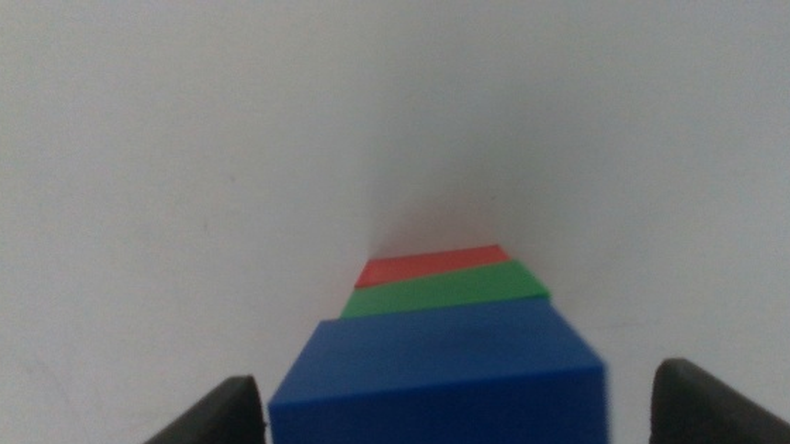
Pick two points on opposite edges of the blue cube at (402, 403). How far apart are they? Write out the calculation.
Actual size ~ 6.7 cm
Edges: (270, 403), (605, 403)
Size in pixels = 605 - 270 = 335 px
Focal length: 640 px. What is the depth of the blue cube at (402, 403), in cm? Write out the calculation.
Distance = focal length * actual size / size in pixels = 640 * 6.7 / 335 = 12.8 cm
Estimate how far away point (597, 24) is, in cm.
21.4
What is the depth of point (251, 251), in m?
0.219
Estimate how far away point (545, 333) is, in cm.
15.3
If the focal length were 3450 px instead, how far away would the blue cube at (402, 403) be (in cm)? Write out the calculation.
Distance = focal length * actual size / size in pixels = 3450 * 6.7 / 335 = 69.0 cm
